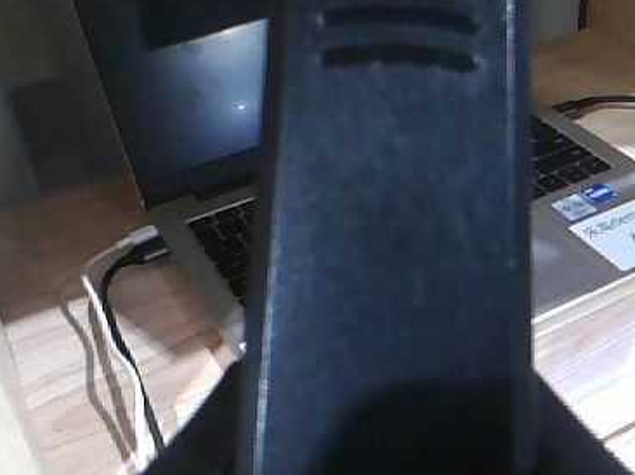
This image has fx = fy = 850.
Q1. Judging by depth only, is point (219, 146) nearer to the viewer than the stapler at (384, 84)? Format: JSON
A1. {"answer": false}

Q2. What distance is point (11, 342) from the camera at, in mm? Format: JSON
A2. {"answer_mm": 527}

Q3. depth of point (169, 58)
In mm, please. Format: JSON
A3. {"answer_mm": 592}

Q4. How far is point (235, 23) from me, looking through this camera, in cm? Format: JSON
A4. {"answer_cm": 60.3}

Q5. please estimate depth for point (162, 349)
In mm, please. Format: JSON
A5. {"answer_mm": 505}

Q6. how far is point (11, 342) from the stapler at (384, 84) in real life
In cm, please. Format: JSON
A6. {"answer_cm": 47.8}

